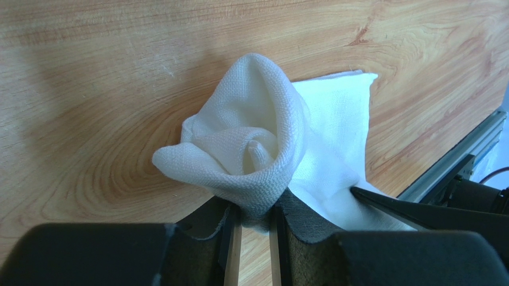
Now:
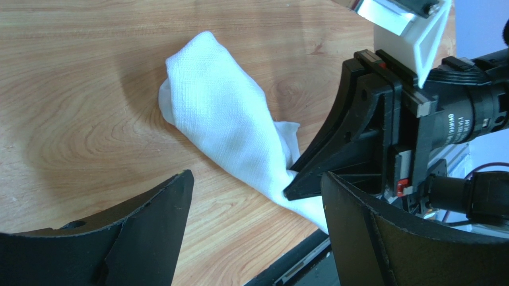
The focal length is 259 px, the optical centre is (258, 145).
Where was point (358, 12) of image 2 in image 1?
moved
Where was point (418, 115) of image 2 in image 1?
out of view
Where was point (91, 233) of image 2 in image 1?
on the gripper
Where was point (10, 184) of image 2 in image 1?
out of view
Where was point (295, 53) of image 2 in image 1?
[327, 47]
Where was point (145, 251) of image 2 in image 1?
on the gripper
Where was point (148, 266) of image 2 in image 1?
on the gripper
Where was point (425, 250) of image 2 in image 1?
on the gripper
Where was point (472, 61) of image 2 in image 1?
moved
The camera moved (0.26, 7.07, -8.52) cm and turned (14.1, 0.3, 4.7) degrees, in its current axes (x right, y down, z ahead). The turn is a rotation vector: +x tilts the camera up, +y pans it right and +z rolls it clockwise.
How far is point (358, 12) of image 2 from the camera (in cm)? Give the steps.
Same point in image 1: it moved, so can't triangulate
Depth by eye ≈ 13.4 cm
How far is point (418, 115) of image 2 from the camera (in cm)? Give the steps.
Same point in image 1: out of view, so can't triangulate
Depth by eye ≈ 14.6 cm
